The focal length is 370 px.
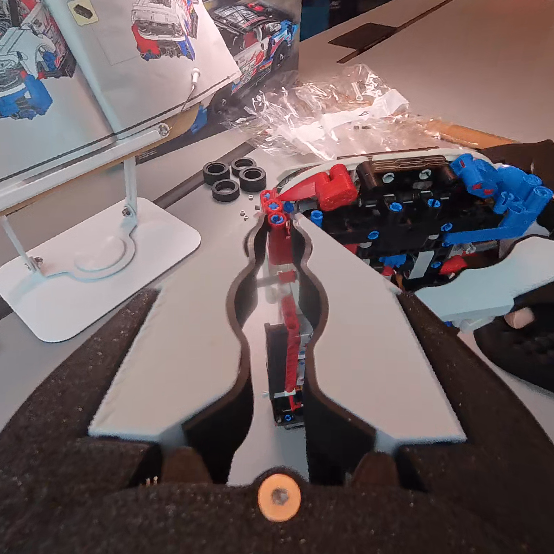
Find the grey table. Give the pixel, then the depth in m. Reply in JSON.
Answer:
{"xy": [511, 62], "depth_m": 0.881}

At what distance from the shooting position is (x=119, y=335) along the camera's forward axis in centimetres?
8.4

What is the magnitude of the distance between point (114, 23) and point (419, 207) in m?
0.353

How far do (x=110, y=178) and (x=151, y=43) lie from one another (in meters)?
0.301

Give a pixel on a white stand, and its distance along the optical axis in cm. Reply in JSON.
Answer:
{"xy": [96, 260], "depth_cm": 48.1}

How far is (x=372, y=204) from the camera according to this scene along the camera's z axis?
0.152 metres

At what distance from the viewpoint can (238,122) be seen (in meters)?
0.713

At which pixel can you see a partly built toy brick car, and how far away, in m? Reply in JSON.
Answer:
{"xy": [405, 197], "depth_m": 0.151}

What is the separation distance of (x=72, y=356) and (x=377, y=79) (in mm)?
763

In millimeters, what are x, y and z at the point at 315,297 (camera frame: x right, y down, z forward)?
(11, 5, 101)

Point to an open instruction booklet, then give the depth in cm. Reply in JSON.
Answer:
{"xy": [4, 28], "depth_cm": 29.2}

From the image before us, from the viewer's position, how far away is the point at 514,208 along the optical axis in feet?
0.506

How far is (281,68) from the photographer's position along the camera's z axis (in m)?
0.716

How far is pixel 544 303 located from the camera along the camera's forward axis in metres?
0.180

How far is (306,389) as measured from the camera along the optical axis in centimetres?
7.7

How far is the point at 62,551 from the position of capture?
49 millimetres

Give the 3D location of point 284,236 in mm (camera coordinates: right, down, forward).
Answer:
(3, -16, 145)
